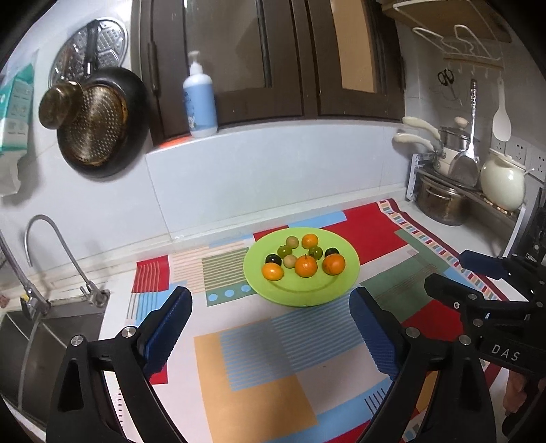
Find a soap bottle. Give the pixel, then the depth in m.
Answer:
[200, 99], 0.320 m

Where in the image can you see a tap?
(66, 248)

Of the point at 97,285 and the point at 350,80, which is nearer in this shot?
the point at 97,285

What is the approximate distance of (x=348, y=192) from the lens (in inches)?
20.79

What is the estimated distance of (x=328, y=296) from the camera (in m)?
0.31

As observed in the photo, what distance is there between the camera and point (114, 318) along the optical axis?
295 mm

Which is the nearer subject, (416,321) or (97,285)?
(416,321)

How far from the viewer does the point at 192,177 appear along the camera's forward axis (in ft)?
1.28

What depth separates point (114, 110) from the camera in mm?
235

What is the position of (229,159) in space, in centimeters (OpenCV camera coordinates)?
(-8.1, -14.3, 39.5)

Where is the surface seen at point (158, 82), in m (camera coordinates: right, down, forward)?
(-0.236, -0.313, 0.310)

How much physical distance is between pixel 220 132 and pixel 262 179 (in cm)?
13.5

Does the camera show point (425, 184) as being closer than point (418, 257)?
No

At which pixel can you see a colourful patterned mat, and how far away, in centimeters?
[259,367], 23.3 centimeters

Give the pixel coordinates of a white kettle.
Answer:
[502,184]

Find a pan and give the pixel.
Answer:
(95,125)

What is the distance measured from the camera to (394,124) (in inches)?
19.29

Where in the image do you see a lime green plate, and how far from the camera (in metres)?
[300,292], 0.331 metres

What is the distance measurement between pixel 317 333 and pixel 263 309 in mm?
95

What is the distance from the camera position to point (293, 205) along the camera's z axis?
1.622ft

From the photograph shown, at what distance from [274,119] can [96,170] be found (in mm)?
400

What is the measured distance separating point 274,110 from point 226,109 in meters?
0.11

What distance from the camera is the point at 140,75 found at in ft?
0.90
